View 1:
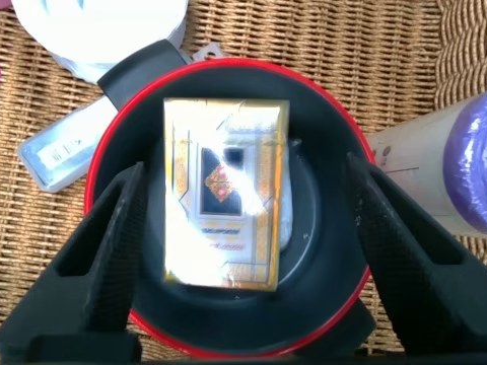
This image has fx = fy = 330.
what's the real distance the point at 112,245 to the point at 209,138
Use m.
0.081m.

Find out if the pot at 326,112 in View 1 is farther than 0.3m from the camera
No.

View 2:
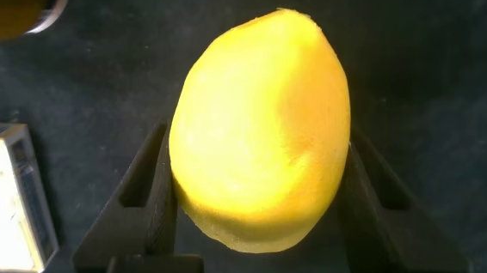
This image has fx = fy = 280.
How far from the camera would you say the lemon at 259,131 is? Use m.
0.082m.

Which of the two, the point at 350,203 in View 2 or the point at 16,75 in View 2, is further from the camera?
The point at 16,75 in View 2.

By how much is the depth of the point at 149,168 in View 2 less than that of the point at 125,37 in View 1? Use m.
0.087m.

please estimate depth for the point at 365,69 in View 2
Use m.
0.134m.

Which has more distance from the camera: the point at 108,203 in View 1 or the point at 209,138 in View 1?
The point at 209,138 in View 1.

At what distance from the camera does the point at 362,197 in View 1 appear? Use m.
0.104m.

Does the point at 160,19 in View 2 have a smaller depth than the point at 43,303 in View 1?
No.

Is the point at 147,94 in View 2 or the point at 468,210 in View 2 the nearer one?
The point at 147,94 in View 2.

